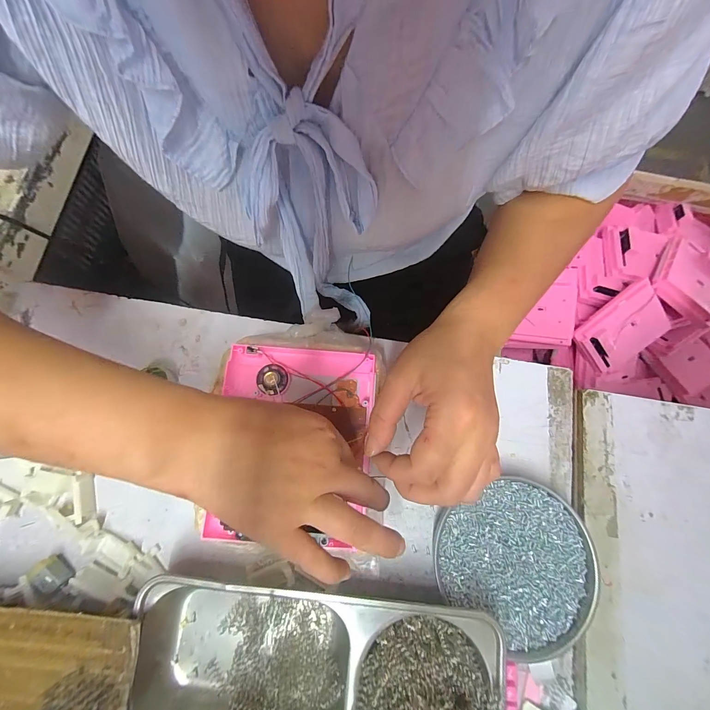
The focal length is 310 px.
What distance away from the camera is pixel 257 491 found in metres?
0.18

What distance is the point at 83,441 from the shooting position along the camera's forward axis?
0.16 metres

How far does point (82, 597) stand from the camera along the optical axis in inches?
10.45

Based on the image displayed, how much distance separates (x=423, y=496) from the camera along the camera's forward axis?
7.90 inches

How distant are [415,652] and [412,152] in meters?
0.35

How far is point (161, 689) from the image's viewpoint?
0.835 ft

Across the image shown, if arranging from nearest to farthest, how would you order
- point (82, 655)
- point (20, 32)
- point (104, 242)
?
point (20, 32)
point (82, 655)
point (104, 242)

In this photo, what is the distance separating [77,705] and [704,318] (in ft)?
3.17

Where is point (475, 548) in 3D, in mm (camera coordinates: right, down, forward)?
(107, 172, 279)

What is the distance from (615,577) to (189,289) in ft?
3.09

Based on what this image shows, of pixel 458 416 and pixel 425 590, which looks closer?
pixel 458 416

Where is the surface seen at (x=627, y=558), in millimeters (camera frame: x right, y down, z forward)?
(242, 181, 280)

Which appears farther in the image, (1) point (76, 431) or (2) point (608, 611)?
(2) point (608, 611)

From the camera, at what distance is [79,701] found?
0.22 m

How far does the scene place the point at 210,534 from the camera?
0.830ft

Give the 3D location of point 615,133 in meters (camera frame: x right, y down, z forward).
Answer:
(0.163, -0.139, 0.197)

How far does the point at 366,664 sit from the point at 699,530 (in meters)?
0.32

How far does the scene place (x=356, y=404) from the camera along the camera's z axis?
0.29 meters

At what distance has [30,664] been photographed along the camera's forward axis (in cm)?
22.9

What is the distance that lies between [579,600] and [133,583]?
0.39m

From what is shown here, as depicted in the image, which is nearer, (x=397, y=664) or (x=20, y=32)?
(x=20, y=32)

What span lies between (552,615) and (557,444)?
144mm

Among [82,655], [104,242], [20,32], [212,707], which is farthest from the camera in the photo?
[104,242]
